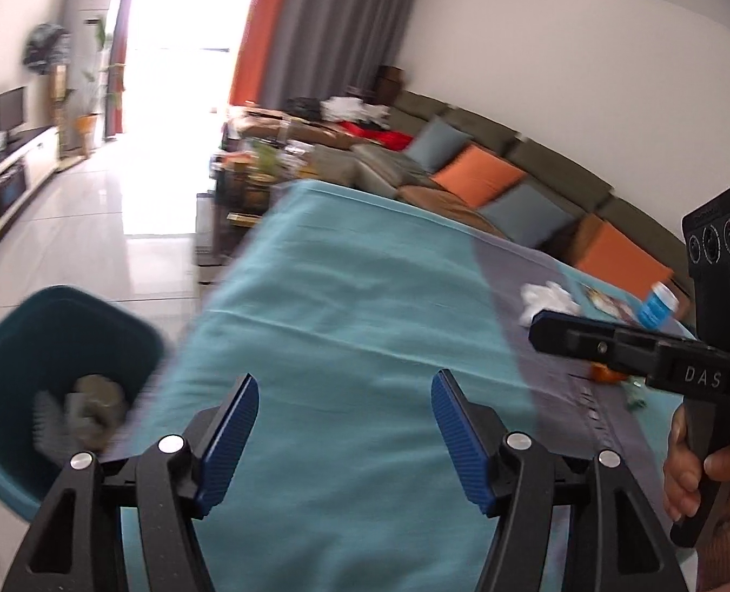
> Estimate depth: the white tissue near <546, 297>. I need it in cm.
about 29.7 cm
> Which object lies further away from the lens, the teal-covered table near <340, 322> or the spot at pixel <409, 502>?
the teal-covered table near <340, 322>
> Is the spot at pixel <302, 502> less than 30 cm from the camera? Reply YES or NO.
YES
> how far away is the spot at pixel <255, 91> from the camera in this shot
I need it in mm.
about 2770 mm
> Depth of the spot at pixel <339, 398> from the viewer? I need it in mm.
about 174 mm
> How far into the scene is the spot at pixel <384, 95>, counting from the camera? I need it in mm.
about 2926 mm
